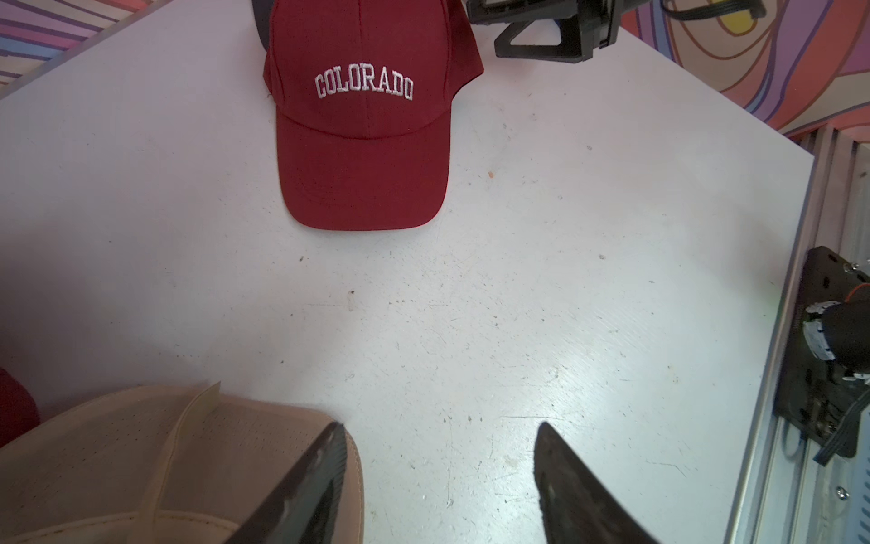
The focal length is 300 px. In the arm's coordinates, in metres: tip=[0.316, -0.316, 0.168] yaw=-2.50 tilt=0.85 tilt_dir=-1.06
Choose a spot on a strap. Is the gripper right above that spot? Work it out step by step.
Strap: at (176, 435)
Where the gripper would land: (407, 411)
Gap right in the picture ~ -0.131 m
Gap up in the picture ~ -0.007 m
Picture right, in the arm's axes = (cos(yaw), sin(yaw)) = (cos(-2.50), sin(-2.50)) = (-0.801, -0.598)
Picture up, in the arm's axes = (-sin(yaw), cos(yaw)) = (0.598, -0.801)
Move = gap right * picture right + gap up * picture up = -0.131 * (-0.801, -0.598) + (-0.007) * (0.598, -0.801) = (0.101, 0.084) m
New position = tip + move = (0.316, -0.316) + (0.101, 0.084) = (0.417, -0.232) m
Length of the move = sqrt(0.101**2 + 0.084**2) = 0.131 m
Lined up (within 0.02 m)? 0.131 >= 0.02, so no
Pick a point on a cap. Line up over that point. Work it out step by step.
Cap: at (369, 65)
Where the gripper would land: (407, 411)
Gap right in the picture ~ -0.041 m
Gap up in the picture ~ 0.232 m
Picture right, in the arm's axes = (cos(yaw), sin(yaw)) = (cos(-2.50), sin(-2.50)) = (-0.801, -0.598)
Picture up, in the arm's axes = (-sin(yaw), cos(yaw)) = (0.598, -0.801)
Move = gap right * picture right + gap up * picture up = -0.041 * (-0.801, -0.598) + 0.232 * (0.598, -0.801) = (0.172, -0.161) m
New position = tip + move = (0.316, -0.316) + (0.172, -0.161) = (0.488, -0.477) m
Length of the move = sqrt(0.172**2 + (-0.161)**2) = 0.236 m
Lined up to begin with (within 0.02 m)? 0.236 >= 0.02, so no
